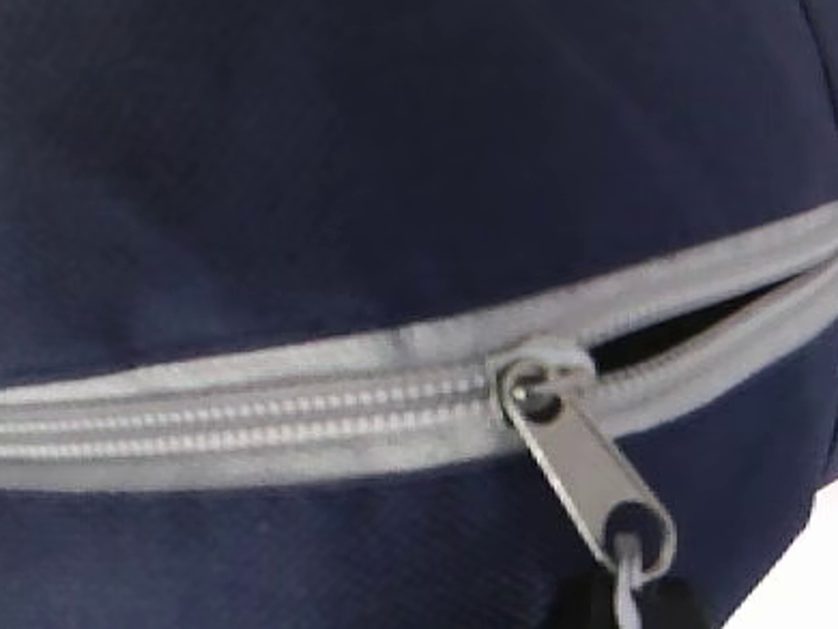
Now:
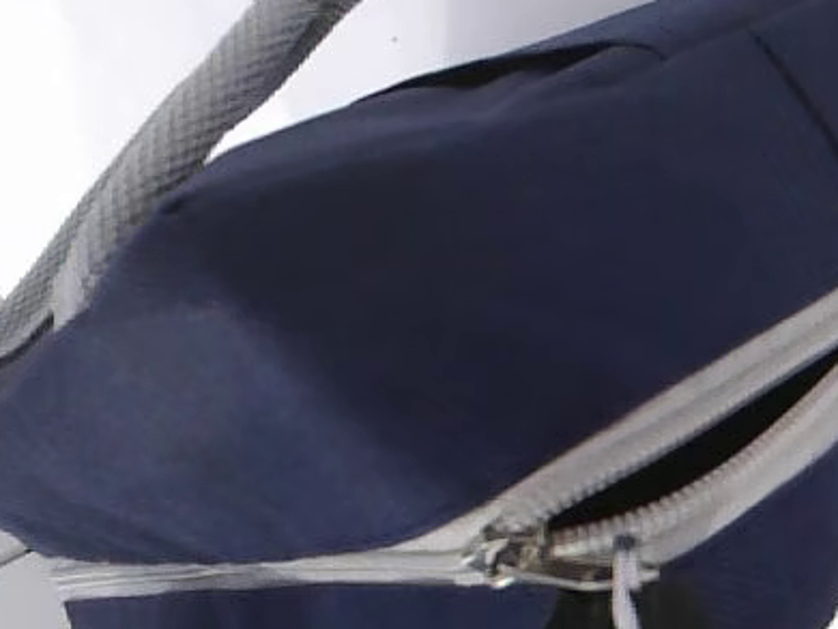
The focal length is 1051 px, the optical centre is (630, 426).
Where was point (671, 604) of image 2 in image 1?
on the gripper
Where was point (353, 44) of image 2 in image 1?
out of view
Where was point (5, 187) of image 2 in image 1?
out of view
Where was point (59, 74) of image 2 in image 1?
out of view
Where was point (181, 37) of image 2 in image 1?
out of view
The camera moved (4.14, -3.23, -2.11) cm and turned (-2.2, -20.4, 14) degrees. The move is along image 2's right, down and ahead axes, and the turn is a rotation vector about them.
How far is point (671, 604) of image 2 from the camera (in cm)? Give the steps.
Same point in image 1: it moves with the camera, so can't triangulate
Depth by eye ≈ 10.8 cm
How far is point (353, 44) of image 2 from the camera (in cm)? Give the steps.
Same point in image 1: out of view, so can't triangulate
Depth by eye ≈ 40.7 cm
